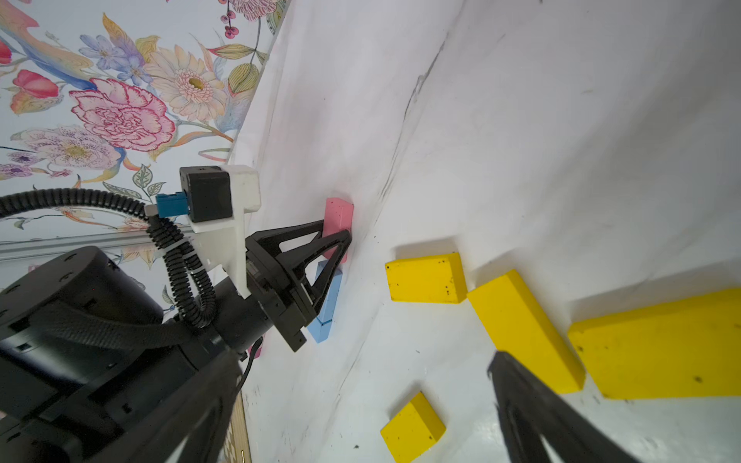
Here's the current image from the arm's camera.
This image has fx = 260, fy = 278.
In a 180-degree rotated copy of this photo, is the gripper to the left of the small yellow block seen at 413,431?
No
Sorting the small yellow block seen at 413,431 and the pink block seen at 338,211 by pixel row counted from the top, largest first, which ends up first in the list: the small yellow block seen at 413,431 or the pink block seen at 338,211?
The small yellow block
